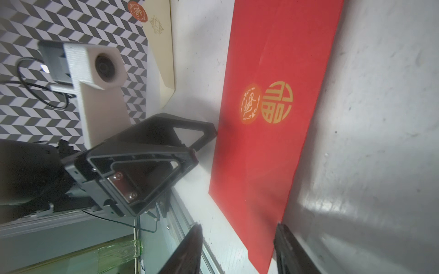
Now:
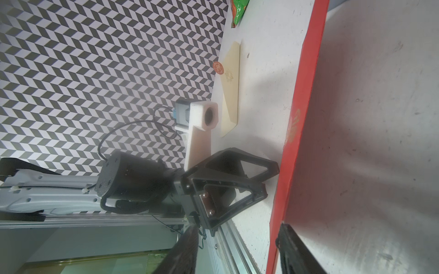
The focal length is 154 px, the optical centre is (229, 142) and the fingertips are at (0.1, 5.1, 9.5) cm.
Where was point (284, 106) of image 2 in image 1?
[218, 61]
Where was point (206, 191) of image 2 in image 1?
[118, 171]
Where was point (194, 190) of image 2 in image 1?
[98, 173]
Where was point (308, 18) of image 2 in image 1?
out of view
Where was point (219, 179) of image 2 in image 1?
[131, 153]
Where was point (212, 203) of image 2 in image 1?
[132, 185]
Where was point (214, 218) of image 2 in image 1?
[137, 202]
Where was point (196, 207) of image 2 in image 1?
[108, 193]
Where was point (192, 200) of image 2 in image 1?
[100, 186]
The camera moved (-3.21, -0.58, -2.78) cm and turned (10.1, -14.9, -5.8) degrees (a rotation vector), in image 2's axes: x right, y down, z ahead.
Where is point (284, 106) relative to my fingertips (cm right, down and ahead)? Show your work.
Same point in image 1: (218, 61)
Lens distortion: small
With the camera's turn undone = (218, 61) rotated by (-10.1, 14.9, 5.8) degrees = (264, 93)
Parallax in x = 264 - 284 = -20 px
Pixels from centre = 264 - 229 = 35 px
Depth = (focal length * move right - pixels from centre * move ahead) / parallax = (154 * (-3.21) - 35 * (-2.78)) / (-20) = (-494.34 - (-97.3)) / (-20) = -397.04 / (-20) = 19.9 cm
Right of the camera ~ 7.2 cm
Down from the camera ~ -4.4 cm
Offset = (right, down, depth) - fingertips = (7.2, -4.4, 19.9) - (0.1, 5.1, 9.5) = (7.1, -9.5, 10.4) cm
Between the fingers? no
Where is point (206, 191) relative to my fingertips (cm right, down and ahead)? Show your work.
Same point in image 1: (118, 171)
Lens distortion: small
With the camera's turn undone = (118, 171) rotated by (-10.1, 14.9, 5.8) degrees = (164, 186)
Parallax in x = 164 - 206 = -42 px
Pixels from centre = 164 - 229 = -65 px
Depth = (focal length * move right - pixels from centre * move ahead) / parallax = (154 * (-3.21) - (-65) * (-2.78)) / (-42) = (-494.34 - 180.7) / (-42) = -675.04 / (-42) = 16.1 cm
Right of the camera ~ -2.4 cm
Down from the camera ~ 4.8 cm
Offset = (right, down, depth) - fingertips = (-2.4, 4.8, 16.1) - (0.1, 5.1, 9.5) = (-2.5, -0.3, 6.6) cm
Between the fingers? no
